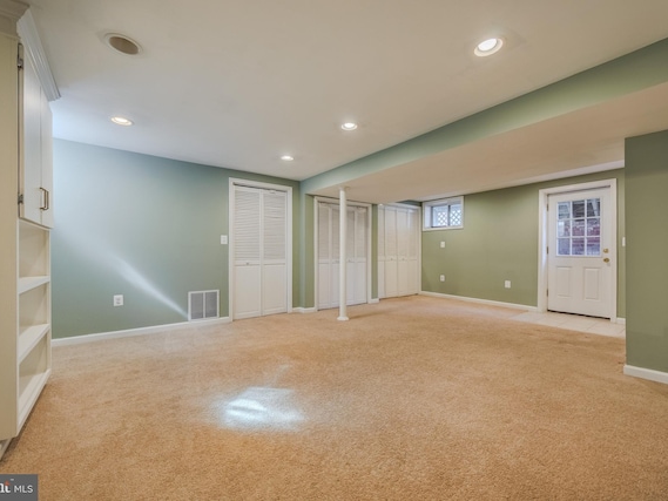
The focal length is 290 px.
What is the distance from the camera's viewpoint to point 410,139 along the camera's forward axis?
3.24 metres

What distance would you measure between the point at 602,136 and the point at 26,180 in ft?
13.6

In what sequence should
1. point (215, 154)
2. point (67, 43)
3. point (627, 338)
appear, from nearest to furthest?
point (67, 43)
point (627, 338)
point (215, 154)

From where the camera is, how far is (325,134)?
3.12 metres

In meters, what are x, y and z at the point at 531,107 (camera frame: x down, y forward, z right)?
(-1.11, 2.26, 1.53)

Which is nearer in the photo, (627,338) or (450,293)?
(627,338)

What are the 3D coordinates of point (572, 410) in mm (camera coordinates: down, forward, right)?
(1067, 1956, 1594)

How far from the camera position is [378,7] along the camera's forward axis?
151cm

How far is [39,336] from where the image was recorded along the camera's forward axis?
200 cm

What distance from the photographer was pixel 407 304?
5.92 m

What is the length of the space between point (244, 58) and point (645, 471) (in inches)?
124

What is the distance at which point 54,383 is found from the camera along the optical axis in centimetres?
234

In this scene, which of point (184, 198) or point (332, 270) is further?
point (332, 270)

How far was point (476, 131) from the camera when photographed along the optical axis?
2619 mm

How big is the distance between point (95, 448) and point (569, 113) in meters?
3.65

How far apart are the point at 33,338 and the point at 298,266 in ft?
11.8

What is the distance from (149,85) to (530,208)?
19.2ft

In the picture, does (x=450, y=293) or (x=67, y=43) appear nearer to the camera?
(x=67, y=43)

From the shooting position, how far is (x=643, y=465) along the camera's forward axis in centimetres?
144

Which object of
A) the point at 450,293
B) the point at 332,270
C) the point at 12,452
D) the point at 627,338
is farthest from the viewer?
the point at 450,293

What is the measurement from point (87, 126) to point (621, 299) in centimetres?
707

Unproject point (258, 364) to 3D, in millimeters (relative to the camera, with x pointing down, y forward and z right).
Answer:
(1078, 2752, -711)

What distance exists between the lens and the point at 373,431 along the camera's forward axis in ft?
5.61
